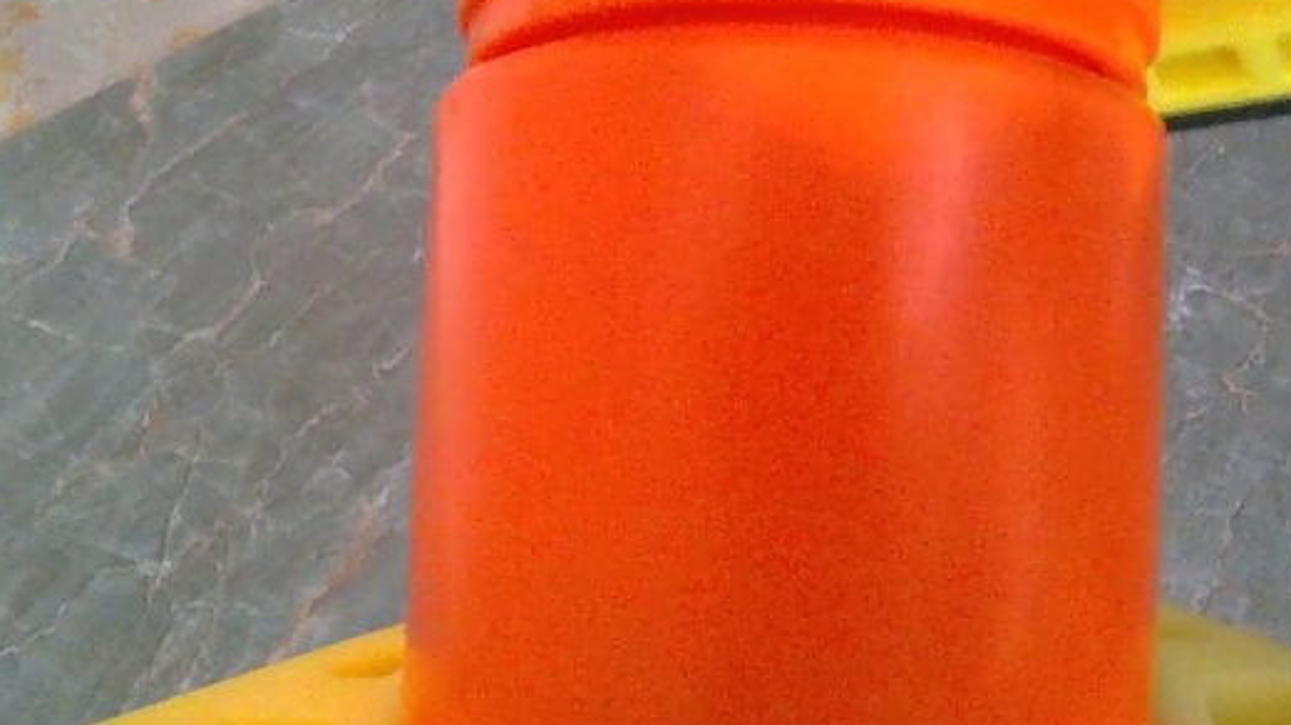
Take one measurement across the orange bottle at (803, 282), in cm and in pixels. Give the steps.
True span: about 4.7 cm
Edge pixels: (431, 274), (1158, 291)
Span in pixels = sqrt((1158 - 431)^2 + (291 - 274)^2) = 727 px
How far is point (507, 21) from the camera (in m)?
0.061
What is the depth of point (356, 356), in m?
0.316
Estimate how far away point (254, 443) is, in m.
0.298
